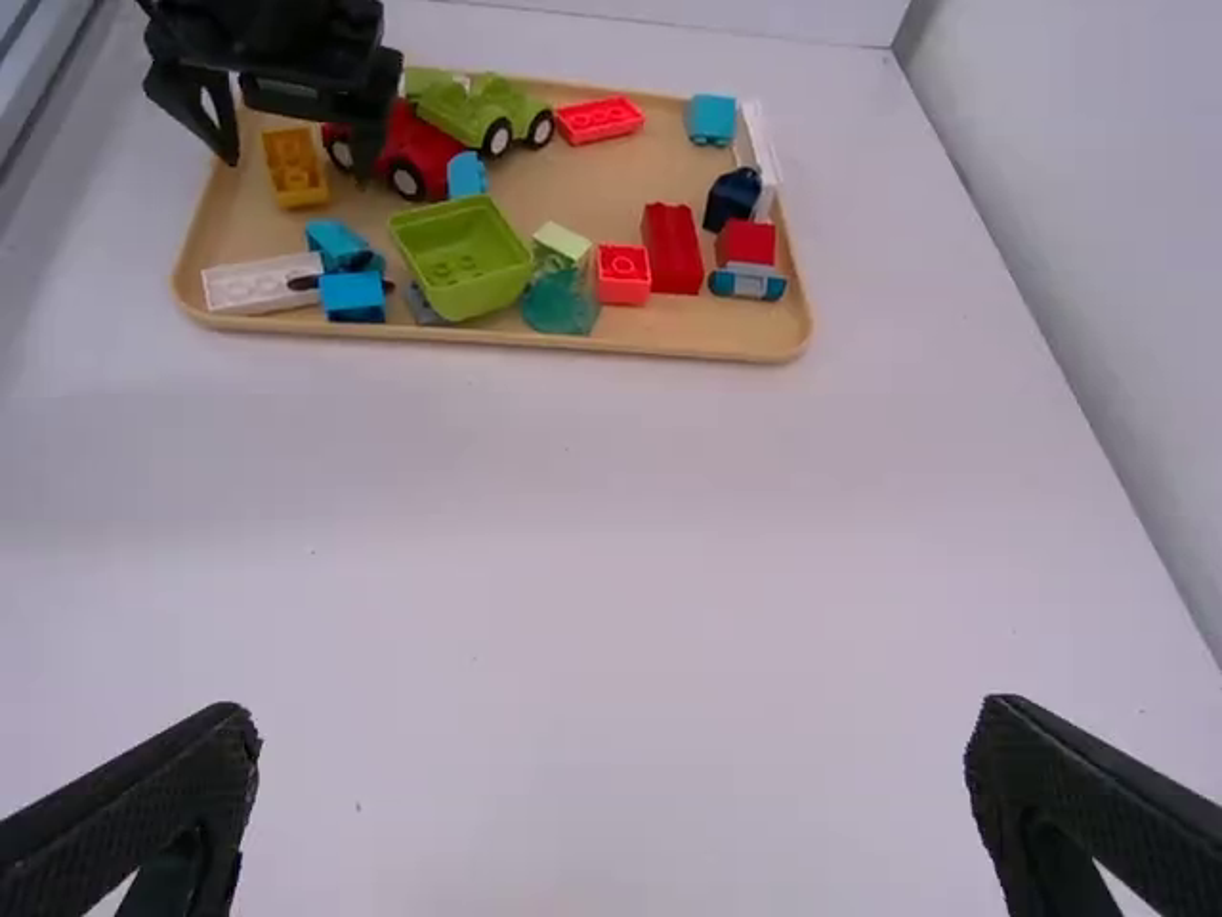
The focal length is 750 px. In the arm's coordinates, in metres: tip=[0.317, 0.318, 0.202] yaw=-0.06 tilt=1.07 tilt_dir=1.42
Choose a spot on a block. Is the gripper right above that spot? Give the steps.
Block: pixel (252, 287)
Spot straight below the gripper: (517, 908)
Error right in the picture ≈ -0.170 m
Error up in the picture ≈ 0.295 m
Picture right, in the arm's axes = (cos(yaw), sin(yaw)) = (cos(-0.06), sin(-0.06)) = (0.998, -0.060)
Picture up, in the arm's axes = (-sin(yaw), cos(yaw)) = (0.060, 0.998)
Move = error right × picture right + error up × picture up = -0.170 × (0.998, -0.060) + 0.295 × (0.060, 0.998) = (-0.152, 0.305) m
Target = tip + move = (0.317, 0.318) + (-0.152, 0.305) = (0.165, 0.623) m
Distance to move = √((-0.152)² + 0.305²) = 0.341 m
Lined up (within 0.02 m)? 0.341 ≥ 0.02, so no
